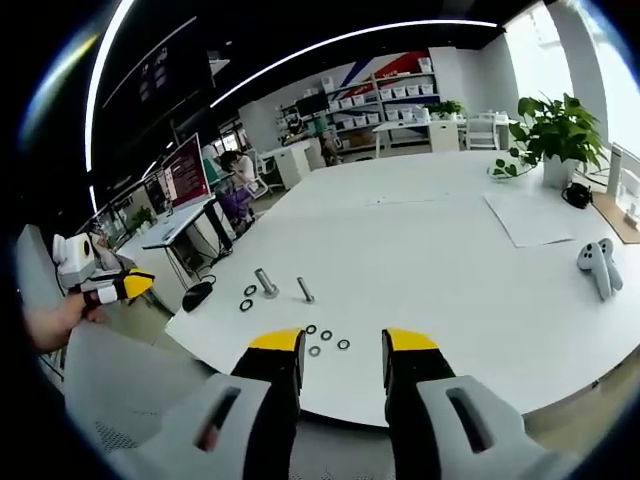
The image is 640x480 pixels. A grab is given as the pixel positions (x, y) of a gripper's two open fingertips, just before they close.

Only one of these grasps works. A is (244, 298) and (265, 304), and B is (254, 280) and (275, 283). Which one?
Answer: B

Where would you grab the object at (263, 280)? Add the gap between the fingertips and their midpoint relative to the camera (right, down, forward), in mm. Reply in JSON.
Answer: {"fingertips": [[257, 292], [270, 270]], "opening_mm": 66, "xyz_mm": [-141, 95, 413]}

